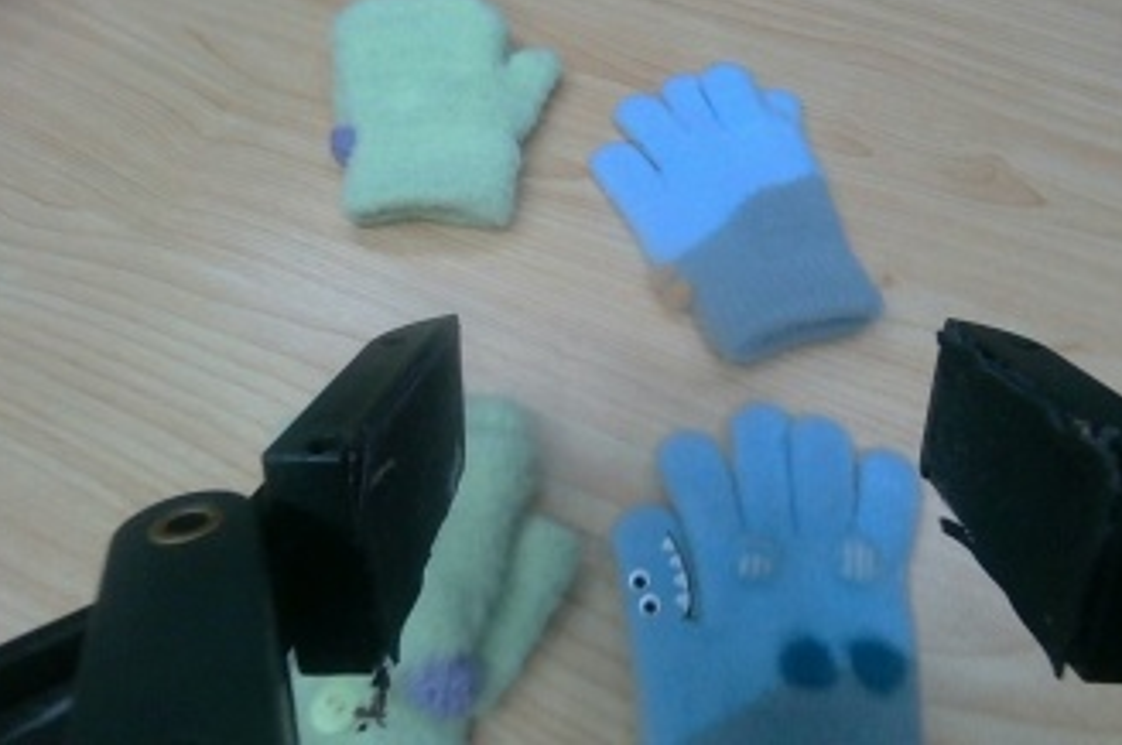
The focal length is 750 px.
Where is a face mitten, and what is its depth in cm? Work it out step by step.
Position in the image: (764, 569)
Edges: (620, 574), (904, 574)
Apparent size = 904 - 620 = 284 px
Physical size ≈ 7.6 cm
Depth = focal length × physical size / apparent size = 750 × 7.6 / 284 = 20.1 cm
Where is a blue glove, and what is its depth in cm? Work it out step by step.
Position in the image: (709, 179)
Edges: (649, 252), (822, 179)
Apparent size = √((822 - 649)² + (252 - 179)²) = 188 px
Physical size ≈ 6.8 cm
Depth = focal length × physical size / apparent size = 750 × 6.8 / 188 = 27.1 cm
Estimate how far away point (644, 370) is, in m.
0.24
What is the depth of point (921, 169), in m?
0.29
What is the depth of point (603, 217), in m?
0.27
